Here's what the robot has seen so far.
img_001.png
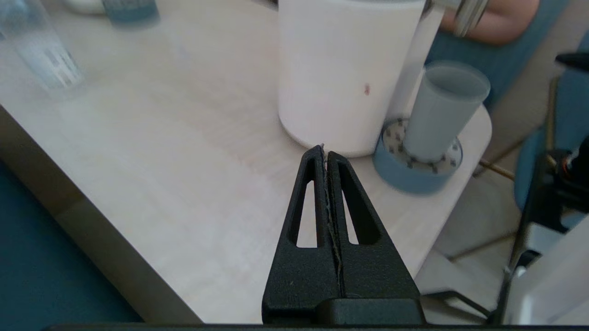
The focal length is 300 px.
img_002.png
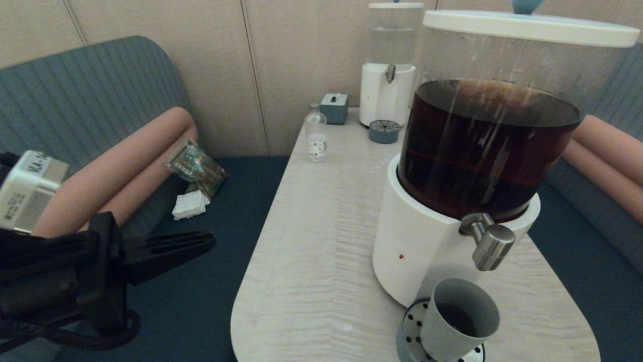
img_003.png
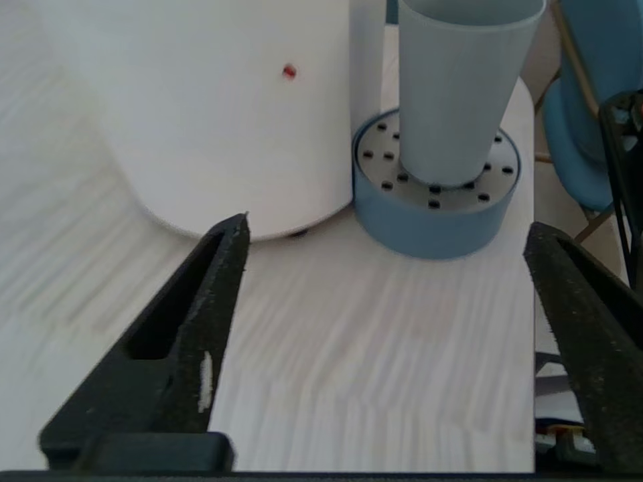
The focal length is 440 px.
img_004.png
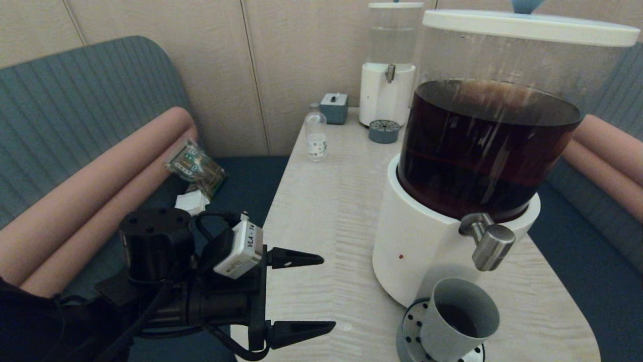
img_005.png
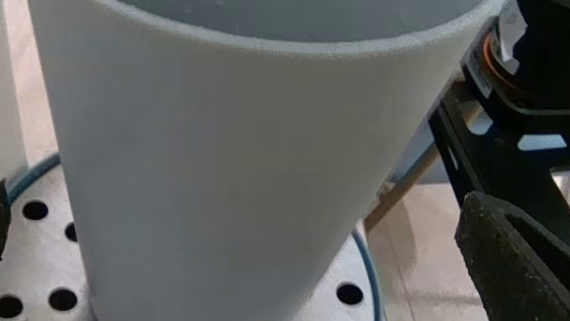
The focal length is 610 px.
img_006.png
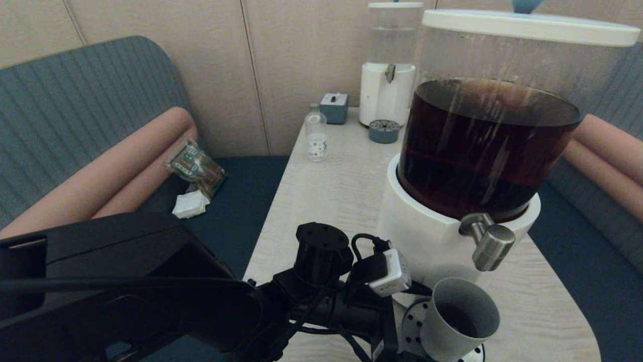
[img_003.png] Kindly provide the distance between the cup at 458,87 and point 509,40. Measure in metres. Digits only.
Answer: 0.033
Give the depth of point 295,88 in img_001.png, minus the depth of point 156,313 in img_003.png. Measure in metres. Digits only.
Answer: 0.323
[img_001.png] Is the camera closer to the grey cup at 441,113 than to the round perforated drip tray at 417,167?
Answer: Yes
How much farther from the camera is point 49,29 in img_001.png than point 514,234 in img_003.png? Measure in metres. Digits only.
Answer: 0.185
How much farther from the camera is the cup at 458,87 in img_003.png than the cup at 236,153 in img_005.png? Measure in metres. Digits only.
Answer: 0.142
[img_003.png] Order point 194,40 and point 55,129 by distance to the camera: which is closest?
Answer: point 194,40
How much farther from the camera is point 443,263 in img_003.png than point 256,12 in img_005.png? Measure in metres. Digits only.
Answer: 0.163
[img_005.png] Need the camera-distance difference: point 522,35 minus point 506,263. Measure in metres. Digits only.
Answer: 0.294
